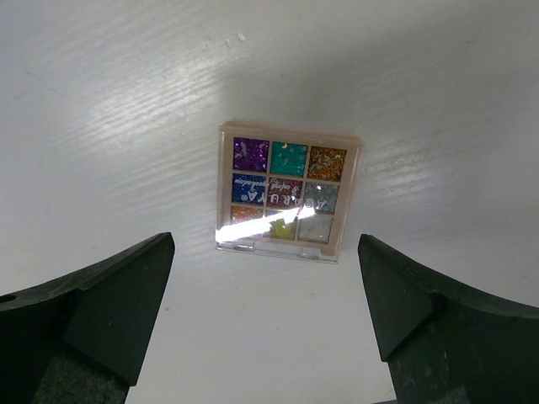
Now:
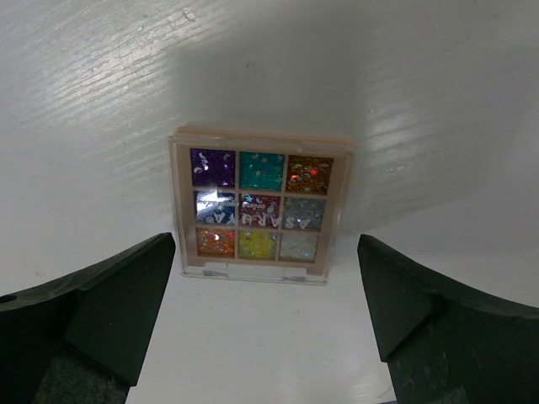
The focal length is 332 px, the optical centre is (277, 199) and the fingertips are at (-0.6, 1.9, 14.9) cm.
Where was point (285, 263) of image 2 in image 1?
[303, 242]
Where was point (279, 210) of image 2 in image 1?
[300, 193]
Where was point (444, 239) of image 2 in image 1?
[442, 226]
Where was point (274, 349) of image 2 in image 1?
[289, 331]
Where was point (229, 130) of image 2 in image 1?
[266, 124]
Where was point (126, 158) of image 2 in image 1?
[182, 147]
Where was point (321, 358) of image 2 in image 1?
[332, 345]
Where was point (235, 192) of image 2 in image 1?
[266, 176]
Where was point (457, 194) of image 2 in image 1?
[450, 186]
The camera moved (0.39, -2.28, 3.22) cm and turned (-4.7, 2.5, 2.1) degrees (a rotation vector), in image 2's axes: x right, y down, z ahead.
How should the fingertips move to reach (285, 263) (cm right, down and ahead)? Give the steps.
Match in image 1: (303, 242)
Lens distortion: small
With the camera's turn undone = (303, 242) rotated by (4.7, -2.5, -2.1) degrees = (289, 214)
Disparity in y = 214 - 263 = -49 px
Pixels from centre = 214 - 199 = 15 px
Depth = (focal length * move down - pixels from centre * move ahead) / disparity = (332 * (-2.28) - 15 * 3.22) / (-49) = (-756.96 - 48.3) / (-49) = -805.26 / (-49) = 16.4 cm
Right of the camera = (x - centre x) * depth / focal length = (285 - 277) * 16.4 / 332 = 0.4 cm
Down from the camera = (y - centre y) * depth / focal length = (263 - 199) * 16.4 / 332 = 3.2 cm
Offset = (right, down, depth) - fingertips = (0.4, 3.2, 16.4) - (-0.6, 1.9, 14.9) = (1.0, 1.3, 1.5) cm
Between the fingers? no
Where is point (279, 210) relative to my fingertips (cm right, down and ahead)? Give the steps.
Match in image 1: (300, 193)
Lens distortion: small
With the camera's turn undone = (300, 193) rotated by (4.7, -2.5, -2.1) degrees = (285, 165)
Disparity in y = 165 - 210 = -45 px
Pixels from centre = 165 - 199 = -34 px
Depth = (focal length * move down - pixels from centre * move ahead) / disparity = (332 * (-2.28) - (-34) * 3.22) / (-45) = (-756.96 - (-109.48)) / (-45) = -647.48 / (-45) = 14.4 cm
Right of the camera = (x - centre x) * depth / focal length = (279 - 277) * 14.4 / 332 = 0.1 cm
Down from the camera = (y - centre y) * depth / focal length = (210 - 199) * 14.4 / 332 = 0.5 cm
Offset = (right, down, depth) - fingertips = (0.1, 0.5, 14.4) - (-0.6, 1.9, 14.9) = (0.7, -1.4, -0.5) cm
Between the fingers? maybe
